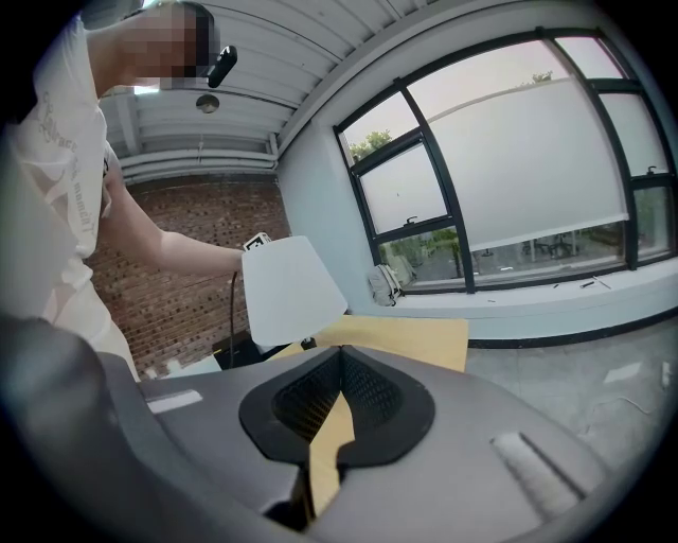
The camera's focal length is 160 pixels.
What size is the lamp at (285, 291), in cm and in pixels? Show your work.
True size: about 16.6 cm
Edge pixels: (246, 301), (331, 280)
Size in pixels = sqrt((331 - 246)^2 + (301 - 280)^2) = 88 px
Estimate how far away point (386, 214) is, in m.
1.635
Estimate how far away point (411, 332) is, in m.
0.472
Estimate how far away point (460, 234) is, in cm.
116.0
